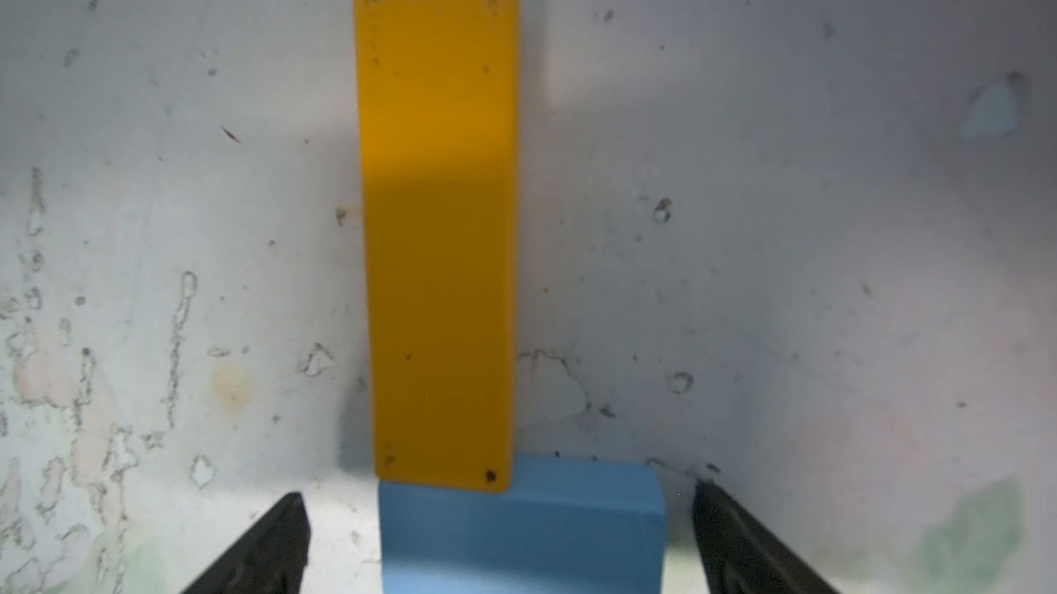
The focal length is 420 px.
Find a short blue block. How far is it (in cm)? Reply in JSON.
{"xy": [553, 550], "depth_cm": 8.7}
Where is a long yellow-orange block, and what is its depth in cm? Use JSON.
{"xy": [436, 34], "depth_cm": 7.1}
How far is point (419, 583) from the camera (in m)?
0.09
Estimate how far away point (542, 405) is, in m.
0.10
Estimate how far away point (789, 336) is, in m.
0.09
